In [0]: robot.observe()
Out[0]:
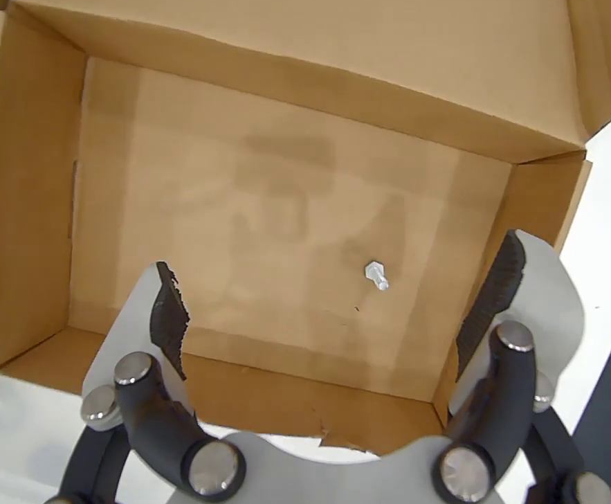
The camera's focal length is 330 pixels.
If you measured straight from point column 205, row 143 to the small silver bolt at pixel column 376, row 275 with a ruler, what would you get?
15.2 cm
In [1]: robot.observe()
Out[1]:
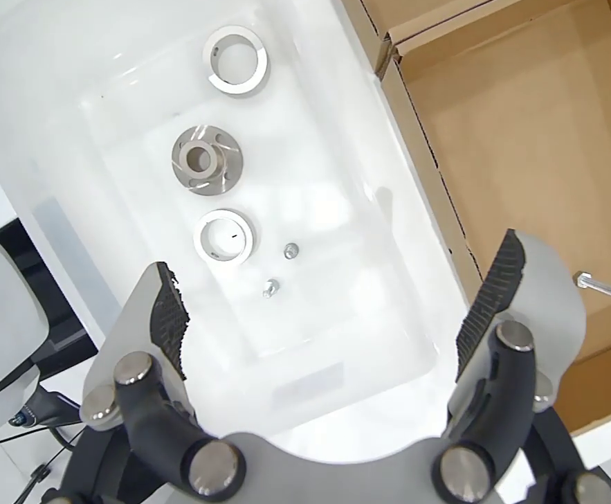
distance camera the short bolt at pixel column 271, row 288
30.0 cm
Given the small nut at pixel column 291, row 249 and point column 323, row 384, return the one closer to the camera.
Point column 323, row 384
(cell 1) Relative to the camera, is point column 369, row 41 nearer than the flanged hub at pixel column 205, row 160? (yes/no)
Yes
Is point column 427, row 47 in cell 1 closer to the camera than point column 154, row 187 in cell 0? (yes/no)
Yes
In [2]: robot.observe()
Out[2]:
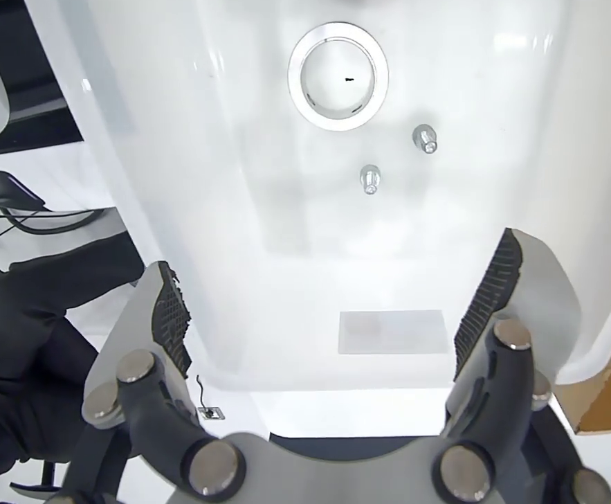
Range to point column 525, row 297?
8.3 cm
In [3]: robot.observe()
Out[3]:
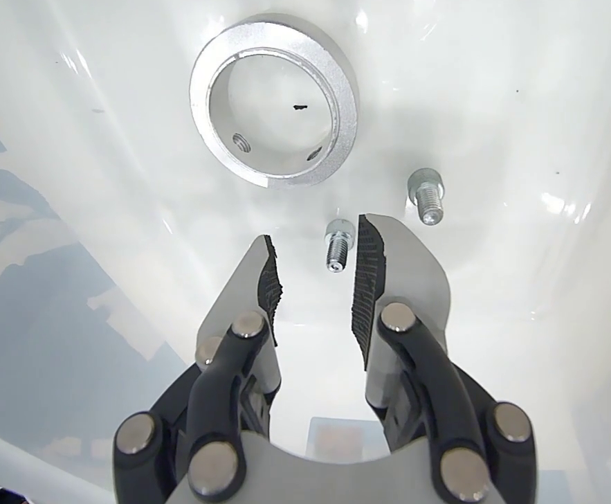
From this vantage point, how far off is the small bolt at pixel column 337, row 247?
13.1 cm
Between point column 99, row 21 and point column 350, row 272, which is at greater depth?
Point column 350, row 272
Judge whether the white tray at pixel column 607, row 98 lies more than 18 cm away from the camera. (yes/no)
No
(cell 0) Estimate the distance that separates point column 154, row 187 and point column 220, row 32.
12.4 cm
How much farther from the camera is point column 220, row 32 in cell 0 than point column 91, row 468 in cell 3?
4.1 cm
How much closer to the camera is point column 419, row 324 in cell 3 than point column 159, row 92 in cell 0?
14.8 cm
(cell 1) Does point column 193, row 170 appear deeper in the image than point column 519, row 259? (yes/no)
Yes
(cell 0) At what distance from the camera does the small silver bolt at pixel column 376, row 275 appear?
24.1 cm
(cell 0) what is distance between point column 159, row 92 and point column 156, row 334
19.7 cm
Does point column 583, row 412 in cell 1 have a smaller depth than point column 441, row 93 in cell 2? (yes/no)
No
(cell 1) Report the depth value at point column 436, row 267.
28.4 cm
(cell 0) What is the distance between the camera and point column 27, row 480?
32.7 cm
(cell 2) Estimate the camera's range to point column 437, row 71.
15.8 cm
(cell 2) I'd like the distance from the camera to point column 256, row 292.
27.2 cm
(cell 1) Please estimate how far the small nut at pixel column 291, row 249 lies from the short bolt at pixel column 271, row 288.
4.1 cm
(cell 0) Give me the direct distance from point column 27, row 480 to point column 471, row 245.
45.7 cm
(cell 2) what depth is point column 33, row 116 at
57.7 cm
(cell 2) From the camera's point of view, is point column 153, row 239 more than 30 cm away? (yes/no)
No
